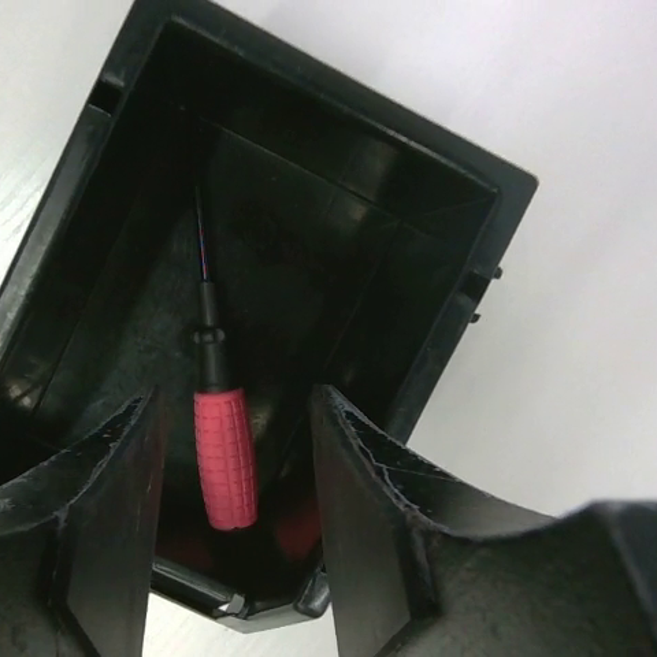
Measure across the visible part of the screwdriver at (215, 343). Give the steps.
Physical size ≈ 12.9 cm
Endpoints: (202, 193), (232, 528)
Apparent size = √((232 - 202)² + (528 - 193)²) = 336 px
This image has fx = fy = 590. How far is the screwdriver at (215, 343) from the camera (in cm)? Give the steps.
Depth = focal length × physical size / apparent size = 590 × 12.9 / 336 = 22.7 cm
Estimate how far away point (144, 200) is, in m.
0.226
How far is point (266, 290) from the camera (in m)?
0.238
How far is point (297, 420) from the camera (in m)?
0.242
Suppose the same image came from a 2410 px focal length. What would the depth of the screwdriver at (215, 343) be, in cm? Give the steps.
Depth = focal length × physical size / apparent size = 2410 × 12.9 / 336 = 92.5 cm
